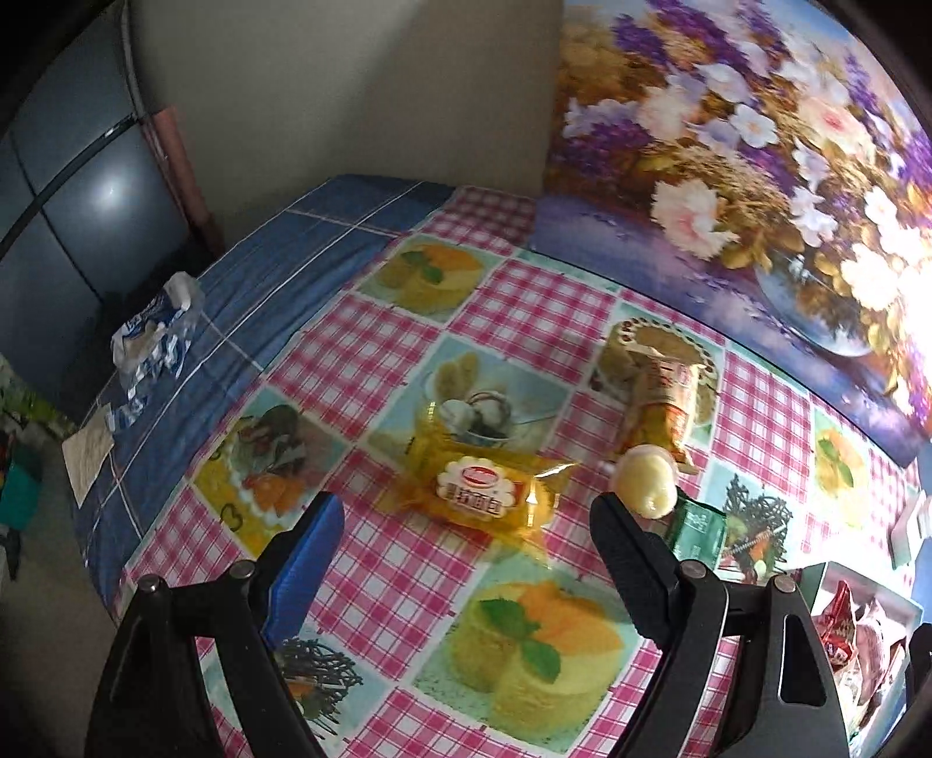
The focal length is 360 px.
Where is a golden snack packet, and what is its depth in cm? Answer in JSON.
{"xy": [500, 493], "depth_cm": 18.7}
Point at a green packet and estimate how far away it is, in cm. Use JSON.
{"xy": [694, 535], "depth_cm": 17.7}
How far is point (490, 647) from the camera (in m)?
0.178
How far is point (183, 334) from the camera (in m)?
0.318
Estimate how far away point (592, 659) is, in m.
0.167
